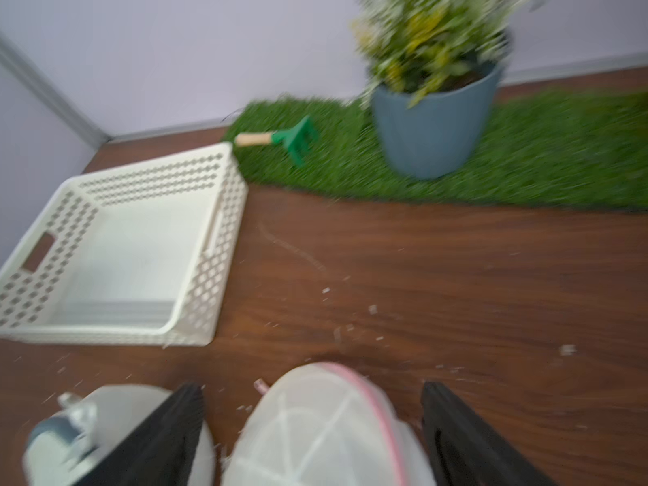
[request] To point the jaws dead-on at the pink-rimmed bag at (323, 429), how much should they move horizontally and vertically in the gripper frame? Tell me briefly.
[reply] It's 0.7 inches to the right and 5.1 inches down.
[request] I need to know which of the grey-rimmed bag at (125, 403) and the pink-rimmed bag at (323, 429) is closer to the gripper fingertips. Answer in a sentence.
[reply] Between the pink-rimmed bag at (323, 429) and the grey-rimmed bag at (125, 403), the end-of-arm tool is nearest to the pink-rimmed bag.
